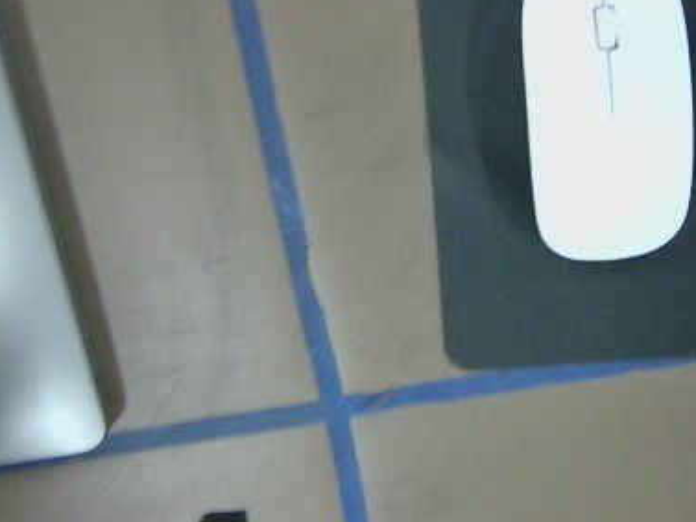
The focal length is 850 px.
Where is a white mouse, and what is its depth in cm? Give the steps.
Pixel: (608, 63)
Edges: (526, 111), (692, 98)
Apparent size = √((692 - 526)² + (111 - 98)²) = 167 px
Actual size ≈ 5.9 cm
Depth = focal length · actual size / apparent size = 850 · 5.9 / 167 = 30.0 cm
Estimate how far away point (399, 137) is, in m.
0.32
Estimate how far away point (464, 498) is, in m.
0.36
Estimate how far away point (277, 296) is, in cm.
33.4
